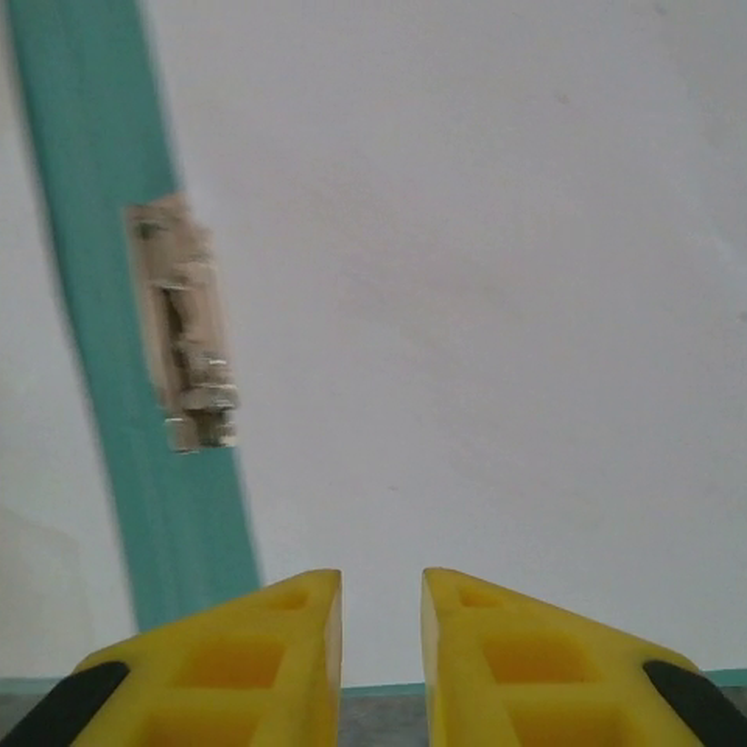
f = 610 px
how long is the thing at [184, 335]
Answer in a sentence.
The actual length of the thing at [184, 335] is close to 9.9 cm.

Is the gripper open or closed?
Open

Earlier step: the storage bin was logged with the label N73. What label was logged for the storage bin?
N73

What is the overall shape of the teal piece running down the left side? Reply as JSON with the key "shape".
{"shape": "long straight strip"}

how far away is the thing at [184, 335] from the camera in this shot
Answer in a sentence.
The camera sees the thing at [184, 335] at a depth of 24.0 cm.

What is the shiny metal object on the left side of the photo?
It looks like a metal latch or bolt.

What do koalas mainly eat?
Koalas mainly eat eucalyptus leaves.

